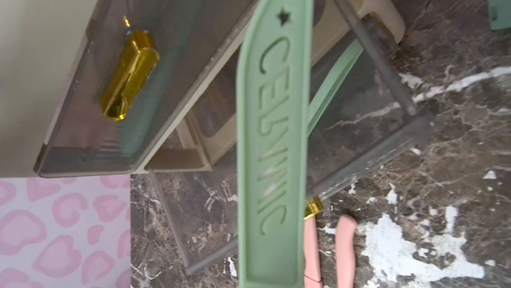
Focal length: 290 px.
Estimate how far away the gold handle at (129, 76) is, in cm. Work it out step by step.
Physical span ~ 1.5 cm
Opposite edges: (115, 68), (143, 84)
Span in pixels = sqrt((143 - 115)**2 + (84 - 68)**2) = 32 px
Depth = focal length * physical span / span in pixels = 290 * 1.5 / 32 = 13.6 cm
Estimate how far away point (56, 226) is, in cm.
52.6
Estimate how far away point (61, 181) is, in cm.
52.4
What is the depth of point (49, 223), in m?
0.518
